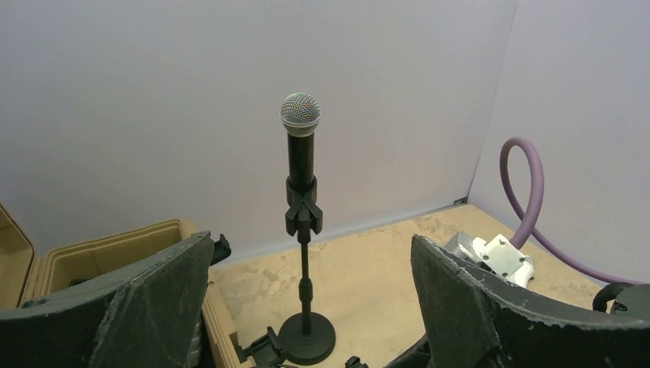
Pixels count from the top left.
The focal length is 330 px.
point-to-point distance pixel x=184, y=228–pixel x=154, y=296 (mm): 598
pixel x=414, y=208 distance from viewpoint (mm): 1041
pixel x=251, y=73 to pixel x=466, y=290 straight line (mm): 652
